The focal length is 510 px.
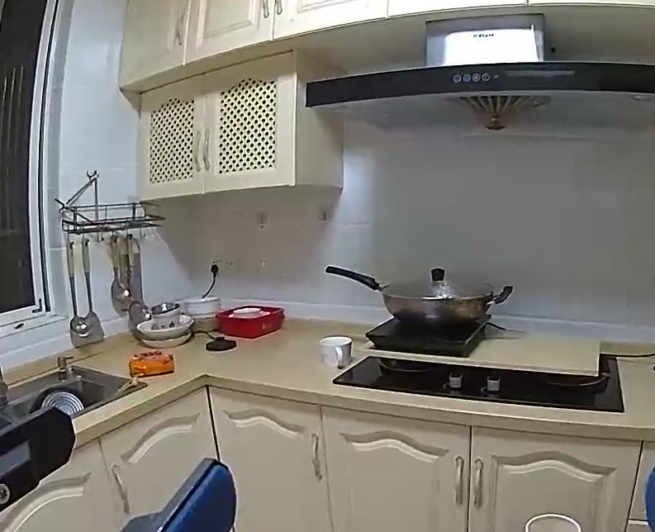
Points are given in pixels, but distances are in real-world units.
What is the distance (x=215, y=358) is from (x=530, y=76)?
4.076ft

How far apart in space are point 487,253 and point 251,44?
1.009 m

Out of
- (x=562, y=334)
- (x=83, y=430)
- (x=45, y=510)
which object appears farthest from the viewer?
(x=562, y=334)

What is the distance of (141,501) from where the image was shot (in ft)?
3.960

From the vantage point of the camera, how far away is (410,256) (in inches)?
68.00

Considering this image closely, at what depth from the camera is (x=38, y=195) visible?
5.246ft

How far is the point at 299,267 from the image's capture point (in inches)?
77.19

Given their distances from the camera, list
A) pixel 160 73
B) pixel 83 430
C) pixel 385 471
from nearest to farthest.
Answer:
pixel 83 430 → pixel 385 471 → pixel 160 73

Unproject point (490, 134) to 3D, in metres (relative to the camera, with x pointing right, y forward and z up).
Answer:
(0.507, 1.548, 0.434)

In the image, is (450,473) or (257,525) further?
(257,525)

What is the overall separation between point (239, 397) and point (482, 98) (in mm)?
1054

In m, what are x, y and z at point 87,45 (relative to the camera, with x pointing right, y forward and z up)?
(-0.933, 1.630, 0.824)

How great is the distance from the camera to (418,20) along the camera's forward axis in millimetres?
1236

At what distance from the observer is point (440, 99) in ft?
4.027

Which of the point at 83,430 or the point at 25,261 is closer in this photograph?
the point at 83,430

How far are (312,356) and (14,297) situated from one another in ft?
3.549

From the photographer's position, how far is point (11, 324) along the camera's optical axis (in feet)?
4.842

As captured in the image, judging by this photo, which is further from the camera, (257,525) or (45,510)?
(257,525)

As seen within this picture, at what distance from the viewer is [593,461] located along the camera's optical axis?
0.954 meters

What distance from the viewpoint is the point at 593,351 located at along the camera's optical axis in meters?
1.191

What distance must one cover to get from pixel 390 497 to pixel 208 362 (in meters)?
0.715

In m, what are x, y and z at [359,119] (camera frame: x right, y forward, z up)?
(0.098, 1.733, 0.512)

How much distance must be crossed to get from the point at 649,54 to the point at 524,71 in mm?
543
